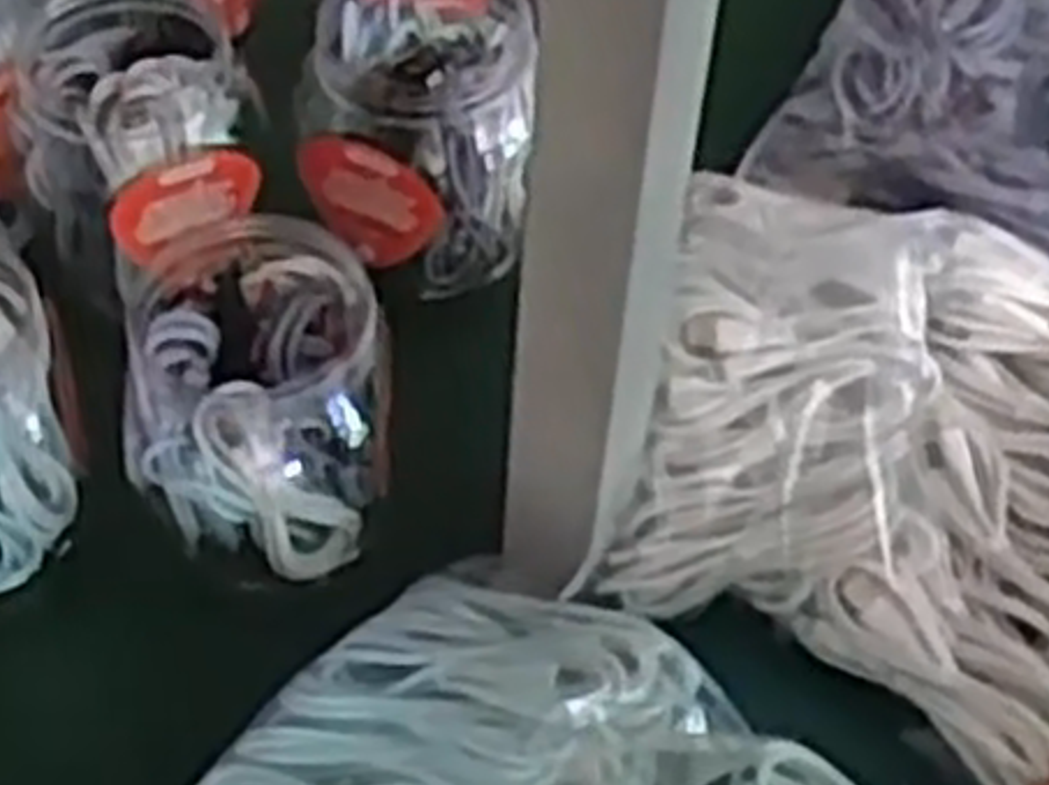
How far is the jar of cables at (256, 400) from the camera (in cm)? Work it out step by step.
Edge pixels: (283, 215), (283, 581)
True span: about 14.7 cm
Apparent span = 581 - 215 = 366 px
Focal length: about 1760 px
Depth = focal length * true span / apparent span = 1760 * 14.7 / 366 = 70.7 cm
